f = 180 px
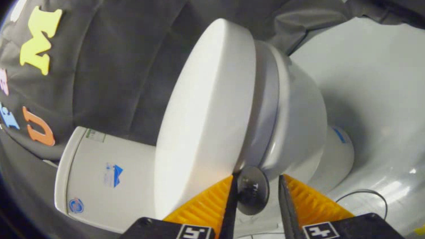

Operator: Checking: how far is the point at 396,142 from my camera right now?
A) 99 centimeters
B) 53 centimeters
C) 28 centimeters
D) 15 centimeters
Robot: C
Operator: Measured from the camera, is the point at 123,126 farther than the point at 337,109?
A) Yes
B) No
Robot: A
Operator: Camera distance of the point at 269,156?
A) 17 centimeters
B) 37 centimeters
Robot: A
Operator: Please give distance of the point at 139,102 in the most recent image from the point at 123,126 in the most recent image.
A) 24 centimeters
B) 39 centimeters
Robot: A
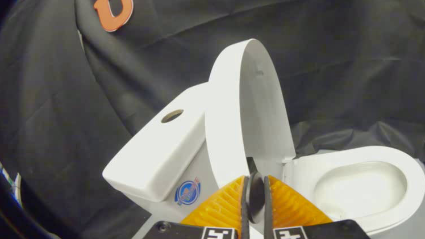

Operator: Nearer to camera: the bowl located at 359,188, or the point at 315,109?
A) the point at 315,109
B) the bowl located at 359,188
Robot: B
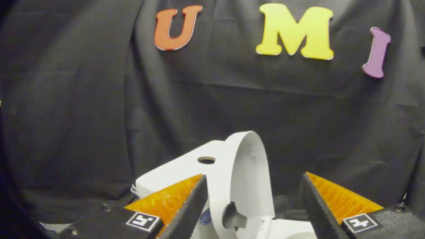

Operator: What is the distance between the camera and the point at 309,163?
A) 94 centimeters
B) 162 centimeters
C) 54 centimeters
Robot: A
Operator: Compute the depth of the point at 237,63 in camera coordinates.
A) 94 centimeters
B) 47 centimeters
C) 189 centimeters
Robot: A
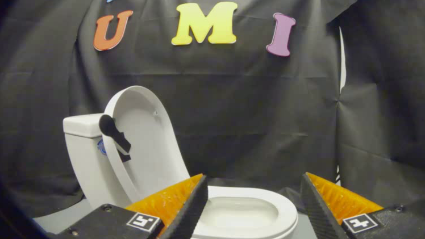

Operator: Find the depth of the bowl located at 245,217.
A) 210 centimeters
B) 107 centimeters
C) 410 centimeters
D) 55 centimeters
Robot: D
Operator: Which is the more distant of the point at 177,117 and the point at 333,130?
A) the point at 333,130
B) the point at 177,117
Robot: B
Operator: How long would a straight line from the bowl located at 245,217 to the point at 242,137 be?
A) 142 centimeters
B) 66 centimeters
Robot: B
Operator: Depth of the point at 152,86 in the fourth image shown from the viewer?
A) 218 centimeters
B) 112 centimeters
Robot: B
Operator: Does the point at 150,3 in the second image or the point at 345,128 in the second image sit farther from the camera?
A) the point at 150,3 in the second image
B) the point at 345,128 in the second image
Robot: B
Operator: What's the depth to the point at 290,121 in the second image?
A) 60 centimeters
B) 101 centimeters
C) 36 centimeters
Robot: B
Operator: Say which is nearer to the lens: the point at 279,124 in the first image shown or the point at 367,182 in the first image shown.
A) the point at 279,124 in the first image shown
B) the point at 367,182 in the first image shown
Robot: A
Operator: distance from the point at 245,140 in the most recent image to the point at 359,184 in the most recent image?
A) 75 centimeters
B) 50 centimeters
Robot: A
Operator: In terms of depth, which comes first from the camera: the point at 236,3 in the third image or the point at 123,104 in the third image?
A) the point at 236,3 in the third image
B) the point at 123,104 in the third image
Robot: A
